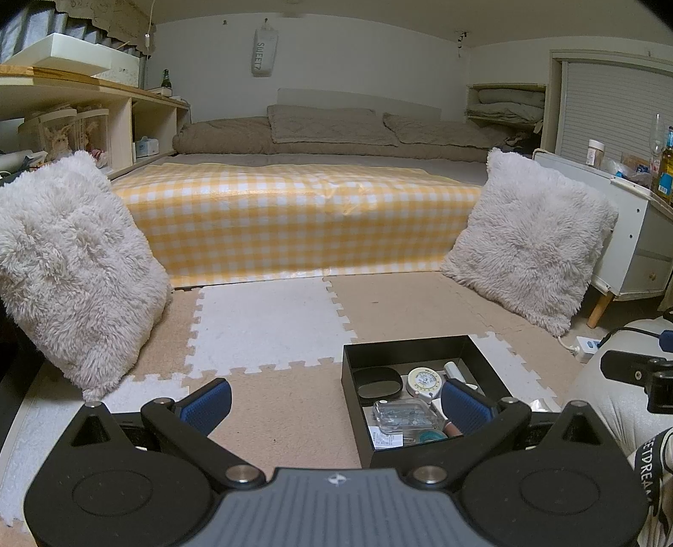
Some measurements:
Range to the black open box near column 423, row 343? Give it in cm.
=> 44.4 centimeters
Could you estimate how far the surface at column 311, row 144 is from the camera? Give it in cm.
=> 162.0 centimeters
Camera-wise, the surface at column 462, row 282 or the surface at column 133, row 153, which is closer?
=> the surface at column 462, row 282
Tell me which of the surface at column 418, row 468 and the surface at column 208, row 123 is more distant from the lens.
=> the surface at column 208, row 123
